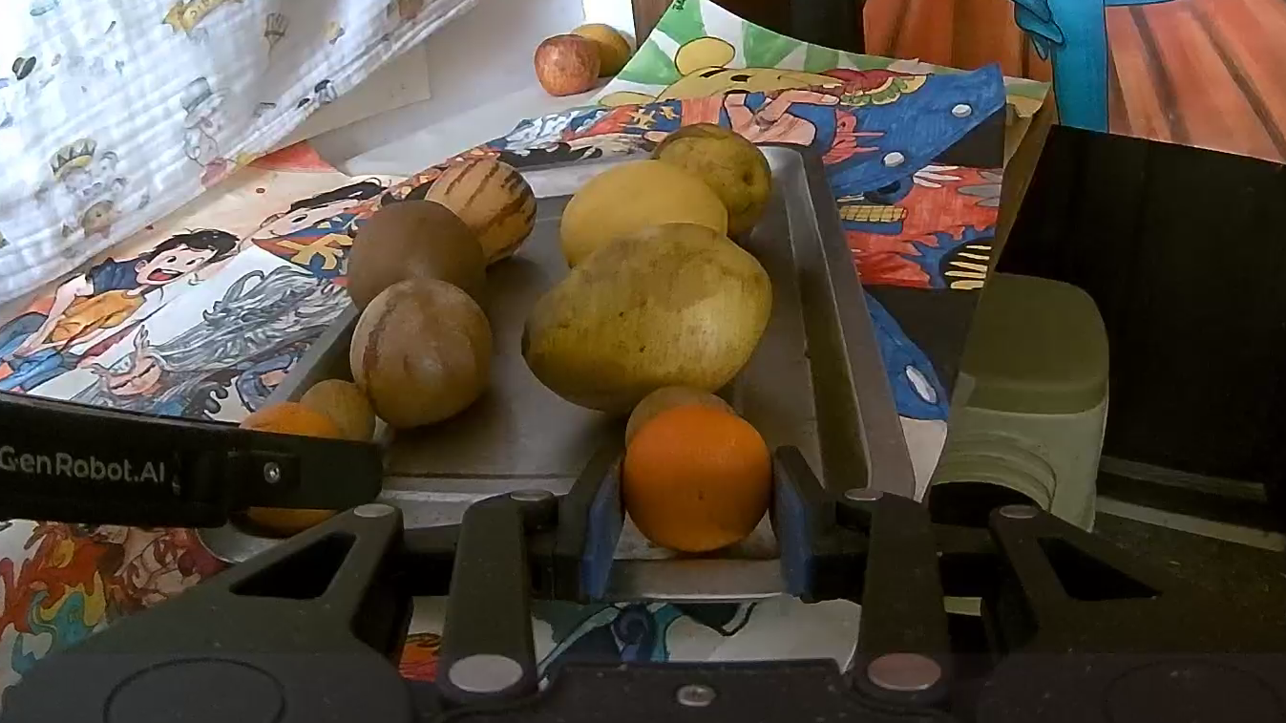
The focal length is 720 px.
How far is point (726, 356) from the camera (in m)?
0.192
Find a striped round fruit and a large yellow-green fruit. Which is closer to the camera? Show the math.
Striped round fruit: at (489, 195), depth ≈ 30.4 cm
Large yellow-green fruit: at (664, 307), depth ≈ 18.7 cm
Comparison: 18.7 < 30.4
Answer: large yellow-green fruit
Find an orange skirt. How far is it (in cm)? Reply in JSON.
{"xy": [1237, 66], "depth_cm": 58.6}
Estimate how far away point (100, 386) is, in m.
0.249
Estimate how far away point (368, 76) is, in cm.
54.2
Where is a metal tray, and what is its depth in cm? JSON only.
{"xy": [812, 385], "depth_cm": 21.6}
